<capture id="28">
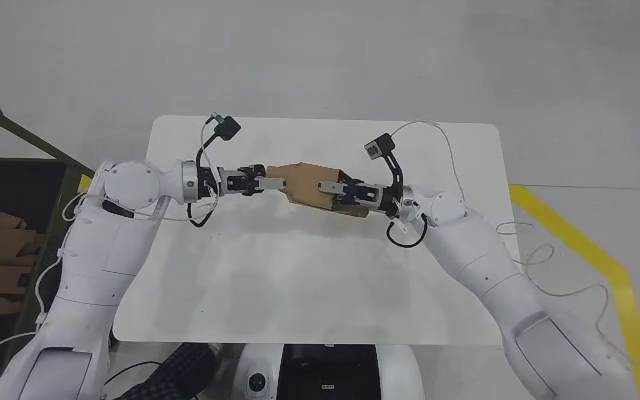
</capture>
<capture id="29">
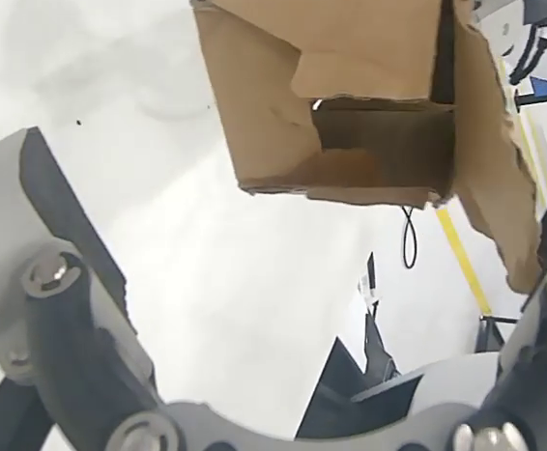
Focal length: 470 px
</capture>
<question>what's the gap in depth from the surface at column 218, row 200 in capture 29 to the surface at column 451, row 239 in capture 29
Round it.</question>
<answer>1.82 m</answer>
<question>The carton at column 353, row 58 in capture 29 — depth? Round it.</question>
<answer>0.13 m</answer>
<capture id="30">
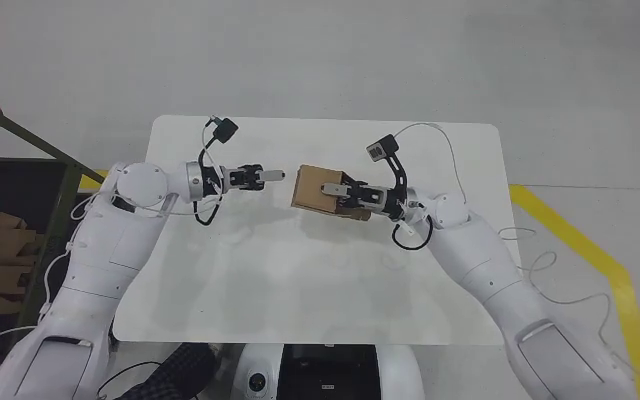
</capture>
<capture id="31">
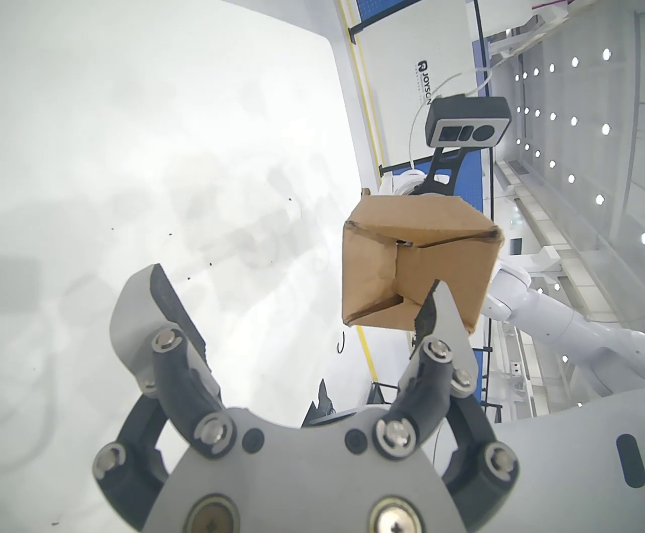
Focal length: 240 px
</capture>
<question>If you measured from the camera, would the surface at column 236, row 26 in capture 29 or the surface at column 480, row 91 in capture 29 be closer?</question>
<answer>the surface at column 480, row 91 in capture 29</answer>
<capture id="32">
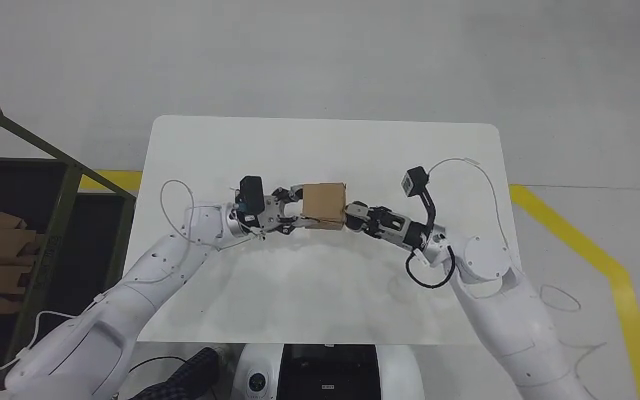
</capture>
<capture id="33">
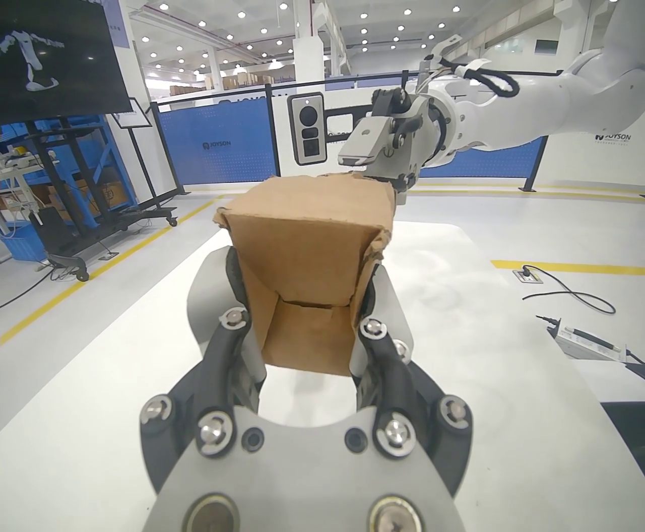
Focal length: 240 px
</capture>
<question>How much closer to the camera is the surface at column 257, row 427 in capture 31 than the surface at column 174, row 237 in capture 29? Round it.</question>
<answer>0.28 m</answer>
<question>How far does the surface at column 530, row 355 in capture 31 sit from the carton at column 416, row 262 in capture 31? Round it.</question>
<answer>5.85 m</answer>
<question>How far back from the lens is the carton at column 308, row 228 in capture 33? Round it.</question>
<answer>0.10 m</answer>
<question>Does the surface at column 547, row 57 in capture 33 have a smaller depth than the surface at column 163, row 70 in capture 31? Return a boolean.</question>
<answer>false</answer>
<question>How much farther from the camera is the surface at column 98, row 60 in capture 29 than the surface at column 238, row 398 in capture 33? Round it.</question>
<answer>0.21 m</answer>
